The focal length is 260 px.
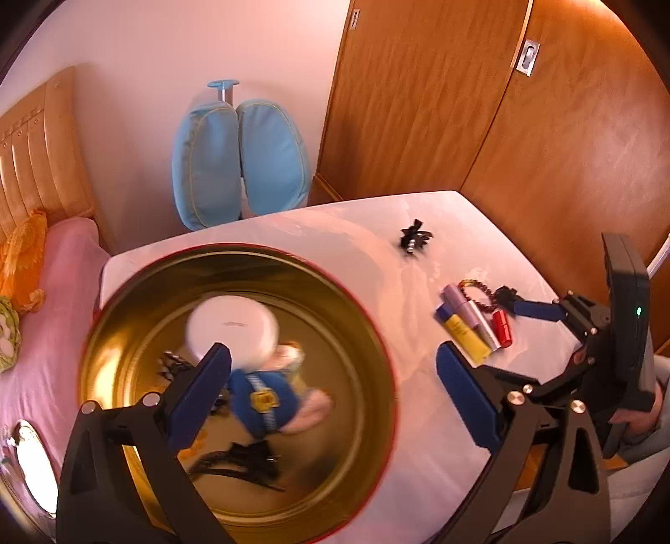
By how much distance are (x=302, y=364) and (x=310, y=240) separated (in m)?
0.19

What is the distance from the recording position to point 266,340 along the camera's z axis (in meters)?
0.21

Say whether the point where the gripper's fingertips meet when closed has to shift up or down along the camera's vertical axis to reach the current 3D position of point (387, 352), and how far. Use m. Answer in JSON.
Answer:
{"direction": "down", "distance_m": 0.025}

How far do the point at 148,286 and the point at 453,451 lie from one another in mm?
365

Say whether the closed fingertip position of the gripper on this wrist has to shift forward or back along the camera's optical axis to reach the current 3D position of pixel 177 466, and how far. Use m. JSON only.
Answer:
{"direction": "back", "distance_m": 0.089}

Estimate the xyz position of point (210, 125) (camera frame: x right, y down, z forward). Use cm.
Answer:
(-32.3, -39.7, 54.2)

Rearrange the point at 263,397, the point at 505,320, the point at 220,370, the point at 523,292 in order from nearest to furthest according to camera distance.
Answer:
the point at 220,370
the point at 263,397
the point at 505,320
the point at 523,292

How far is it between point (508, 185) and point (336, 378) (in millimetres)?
599

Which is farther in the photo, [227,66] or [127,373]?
[227,66]

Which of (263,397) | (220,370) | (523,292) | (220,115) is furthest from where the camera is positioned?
(220,115)

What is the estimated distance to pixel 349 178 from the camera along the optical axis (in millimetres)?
1039

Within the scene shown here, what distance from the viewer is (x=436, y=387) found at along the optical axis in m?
0.26

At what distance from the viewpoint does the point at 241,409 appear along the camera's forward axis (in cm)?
16.4

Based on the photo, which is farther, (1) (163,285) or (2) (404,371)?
(2) (404,371)

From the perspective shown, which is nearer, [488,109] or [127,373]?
[127,373]

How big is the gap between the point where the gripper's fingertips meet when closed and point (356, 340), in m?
0.12

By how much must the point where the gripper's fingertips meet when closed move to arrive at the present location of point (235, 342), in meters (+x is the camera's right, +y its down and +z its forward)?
(-0.082, 0.022, 0.071)

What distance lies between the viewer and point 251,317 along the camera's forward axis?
0.720 feet

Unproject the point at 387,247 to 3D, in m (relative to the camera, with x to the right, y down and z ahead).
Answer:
(0.087, -0.044, 0.402)

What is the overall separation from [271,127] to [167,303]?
61.8 centimetres

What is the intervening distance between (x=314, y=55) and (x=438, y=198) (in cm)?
81.6

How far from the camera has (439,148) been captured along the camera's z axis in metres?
0.62

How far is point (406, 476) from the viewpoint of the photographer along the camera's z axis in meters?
0.19

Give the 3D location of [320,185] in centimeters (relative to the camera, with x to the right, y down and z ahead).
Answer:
(-6.1, -44.3, 122.5)

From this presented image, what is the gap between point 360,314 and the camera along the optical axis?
0.691 feet

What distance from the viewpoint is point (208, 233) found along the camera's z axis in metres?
0.35

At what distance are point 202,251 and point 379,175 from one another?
2.589ft
